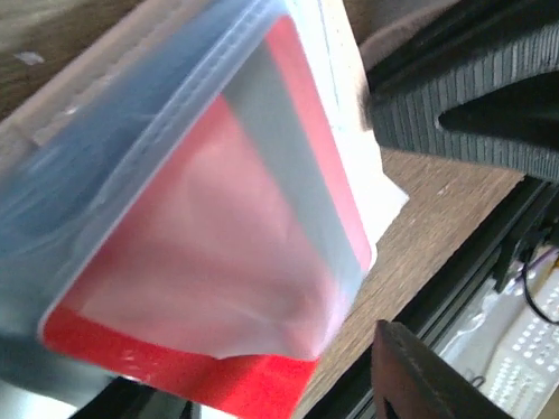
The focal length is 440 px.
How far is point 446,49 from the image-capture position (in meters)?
0.091

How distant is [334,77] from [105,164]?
5.6cm

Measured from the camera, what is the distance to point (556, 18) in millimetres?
74

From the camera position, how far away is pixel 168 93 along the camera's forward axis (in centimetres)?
6.5

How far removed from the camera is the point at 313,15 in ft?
0.278

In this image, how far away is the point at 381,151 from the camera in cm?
13.3

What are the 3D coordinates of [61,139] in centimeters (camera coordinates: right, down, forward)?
(-3.0, -1.0, 6.0)

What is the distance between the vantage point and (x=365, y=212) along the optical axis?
14.4 cm

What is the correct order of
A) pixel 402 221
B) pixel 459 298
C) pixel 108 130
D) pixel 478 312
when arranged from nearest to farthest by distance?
1. pixel 108 130
2. pixel 402 221
3. pixel 459 298
4. pixel 478 312

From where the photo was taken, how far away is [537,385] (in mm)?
606

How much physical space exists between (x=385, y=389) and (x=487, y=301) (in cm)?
32.5

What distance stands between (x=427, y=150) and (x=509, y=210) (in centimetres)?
27.4

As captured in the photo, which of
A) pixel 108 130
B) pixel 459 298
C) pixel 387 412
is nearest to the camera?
pixel 108 130

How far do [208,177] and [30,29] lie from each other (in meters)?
0.031

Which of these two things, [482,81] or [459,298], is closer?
[482,81]

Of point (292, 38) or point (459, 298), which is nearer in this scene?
point (292, 38)

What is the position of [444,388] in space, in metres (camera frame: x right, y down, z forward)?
(0.024, 0.026, 0.064)

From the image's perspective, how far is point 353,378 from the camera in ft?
0.776

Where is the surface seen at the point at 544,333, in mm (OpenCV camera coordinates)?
(383, 178, 630)

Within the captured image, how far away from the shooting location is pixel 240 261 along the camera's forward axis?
83 mm

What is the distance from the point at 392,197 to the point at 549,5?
85 millimetres

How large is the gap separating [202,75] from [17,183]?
0.098ft
